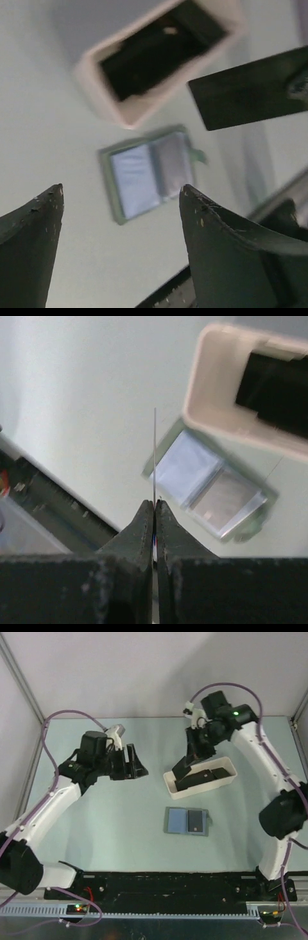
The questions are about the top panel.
Estimate the straight-line distance from the gripper tips to the flat black credit card located at (x=251, y=86). Roughly is fine.

5 in

